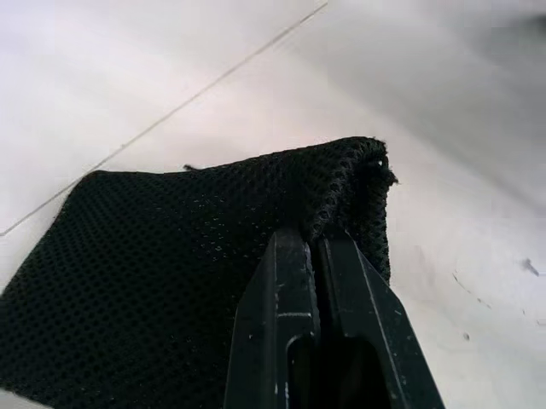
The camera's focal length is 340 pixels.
| measured depth of the spot at (287, 237) | 79 millimeters |
| the spot at (206, 288) distance from viewpoint | 115 millimeters |
| greater camera distance (the spot at (270, 118), the spot at (355, 157)) | the spot at (270, 118) |
